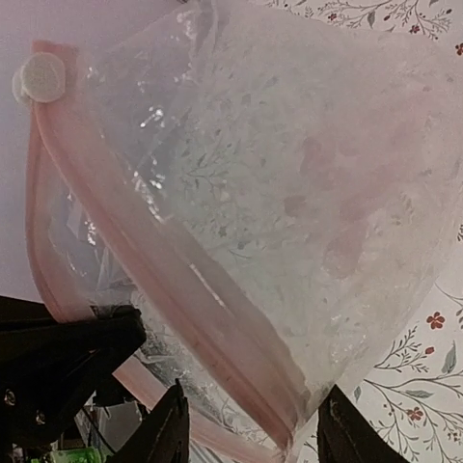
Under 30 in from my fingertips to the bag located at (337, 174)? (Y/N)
Y

